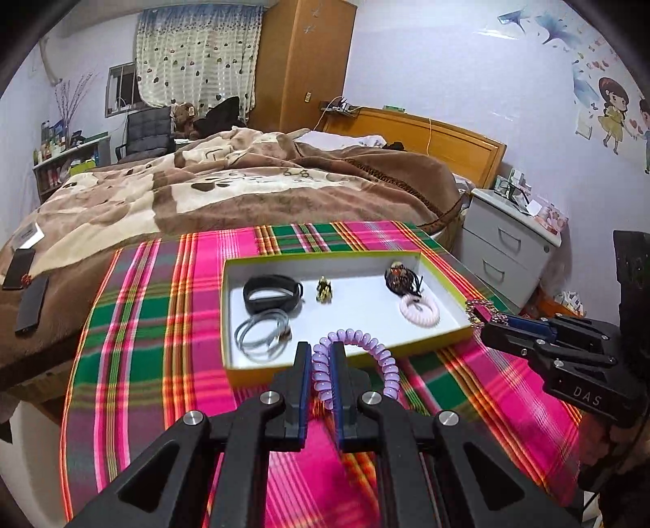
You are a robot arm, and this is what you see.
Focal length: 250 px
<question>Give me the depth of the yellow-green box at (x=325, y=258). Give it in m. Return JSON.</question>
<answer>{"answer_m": 0.322}</answer>
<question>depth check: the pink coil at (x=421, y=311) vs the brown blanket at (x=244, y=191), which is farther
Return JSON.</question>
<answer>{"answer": "brown blanket"}</answer>
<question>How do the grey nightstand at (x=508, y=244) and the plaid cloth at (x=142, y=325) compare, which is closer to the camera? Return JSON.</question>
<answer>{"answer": "plaid cloth"}</answer>
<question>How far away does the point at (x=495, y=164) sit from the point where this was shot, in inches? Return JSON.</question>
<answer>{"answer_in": 36.7}</answer>
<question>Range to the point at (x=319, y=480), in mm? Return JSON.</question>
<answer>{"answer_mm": 139}</answer>
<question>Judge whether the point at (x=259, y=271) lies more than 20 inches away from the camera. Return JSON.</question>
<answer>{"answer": false}</answer>
